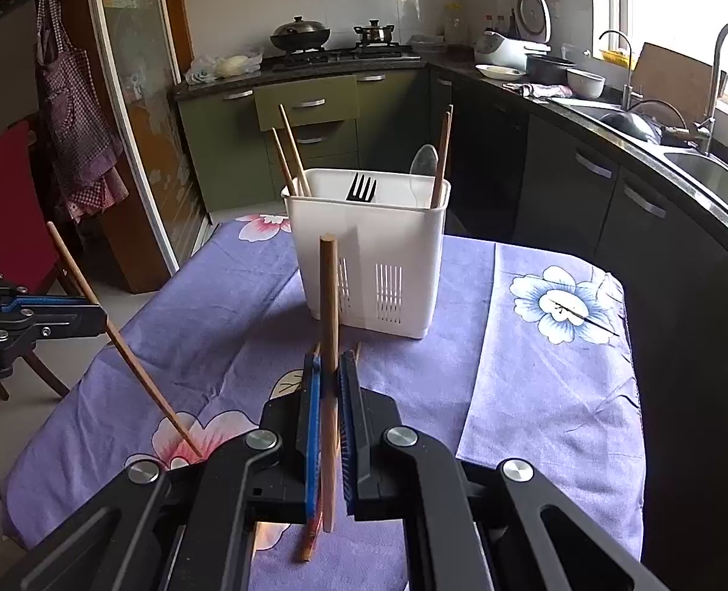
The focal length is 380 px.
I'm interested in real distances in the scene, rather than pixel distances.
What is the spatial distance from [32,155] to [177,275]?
1900 millimetres

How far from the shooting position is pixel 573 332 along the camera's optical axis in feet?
1.266

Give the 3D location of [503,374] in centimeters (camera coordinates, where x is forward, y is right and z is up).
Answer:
(35.4, 14.1, -8.0)

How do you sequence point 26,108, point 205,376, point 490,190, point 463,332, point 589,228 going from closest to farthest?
1. point 205,376
2. point 463,332
3. point 589,228
4. point 490,190
5. point 26,108

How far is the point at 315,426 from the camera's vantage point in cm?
8.9

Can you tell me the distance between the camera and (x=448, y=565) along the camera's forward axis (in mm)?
49

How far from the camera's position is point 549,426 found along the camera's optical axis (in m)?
0.303

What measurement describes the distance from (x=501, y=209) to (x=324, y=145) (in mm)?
966

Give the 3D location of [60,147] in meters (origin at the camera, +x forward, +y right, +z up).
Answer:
(0.925, -1.066, 0.523)

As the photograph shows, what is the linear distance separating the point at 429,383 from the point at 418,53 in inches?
83.03

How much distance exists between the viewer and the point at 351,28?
6.077 ft

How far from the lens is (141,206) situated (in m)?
1.245

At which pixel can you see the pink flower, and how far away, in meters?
(220,431), 0.318 meters

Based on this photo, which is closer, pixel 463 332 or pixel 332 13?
pixel 463 332

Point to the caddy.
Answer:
[369, 253]

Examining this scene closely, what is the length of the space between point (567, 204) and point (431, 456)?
104.7cm

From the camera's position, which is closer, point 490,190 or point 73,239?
point 490,190

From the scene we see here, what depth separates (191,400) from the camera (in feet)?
1.120

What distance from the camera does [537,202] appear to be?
107.7cm
